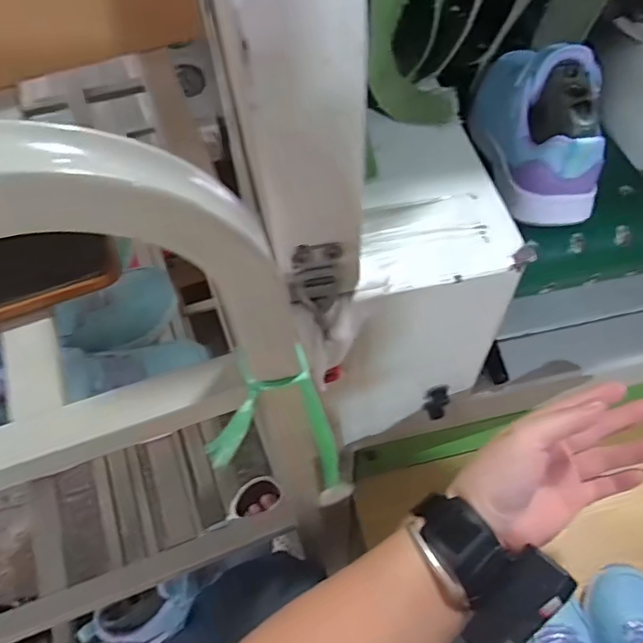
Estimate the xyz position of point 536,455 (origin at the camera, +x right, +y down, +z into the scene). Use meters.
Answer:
(0.139, 0.087, 0.342)

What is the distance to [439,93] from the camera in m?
0.38

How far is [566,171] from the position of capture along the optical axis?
33.2 centimetres

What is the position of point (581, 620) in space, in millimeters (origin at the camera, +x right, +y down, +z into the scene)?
(213, 245, 423)

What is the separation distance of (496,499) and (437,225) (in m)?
0.17

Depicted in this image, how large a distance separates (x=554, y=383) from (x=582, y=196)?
17.6 cm

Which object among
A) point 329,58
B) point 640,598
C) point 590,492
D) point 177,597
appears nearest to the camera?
point 329,58

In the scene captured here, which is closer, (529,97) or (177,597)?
(529,97)

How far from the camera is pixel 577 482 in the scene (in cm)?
37.8

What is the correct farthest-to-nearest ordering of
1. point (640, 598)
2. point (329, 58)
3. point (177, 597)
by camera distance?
point (177, 597) > point (640, 598) > point (329, 58)

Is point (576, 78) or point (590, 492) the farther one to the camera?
point (590, 492)

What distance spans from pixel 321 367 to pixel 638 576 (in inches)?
13.91

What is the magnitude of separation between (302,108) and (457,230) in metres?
0.15

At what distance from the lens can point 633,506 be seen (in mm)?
530

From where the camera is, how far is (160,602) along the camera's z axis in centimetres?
53.9

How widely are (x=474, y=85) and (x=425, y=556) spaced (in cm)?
34.3

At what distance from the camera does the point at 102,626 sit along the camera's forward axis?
1.764 ft

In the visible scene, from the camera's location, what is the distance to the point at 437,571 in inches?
12.71

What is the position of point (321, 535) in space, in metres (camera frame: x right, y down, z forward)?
(0.002, 0.190, 0.476)

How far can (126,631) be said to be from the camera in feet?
1.77

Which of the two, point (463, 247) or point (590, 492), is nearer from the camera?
point (463, 247)

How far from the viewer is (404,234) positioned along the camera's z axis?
0.32 metres

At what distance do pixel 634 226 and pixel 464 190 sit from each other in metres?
0.15
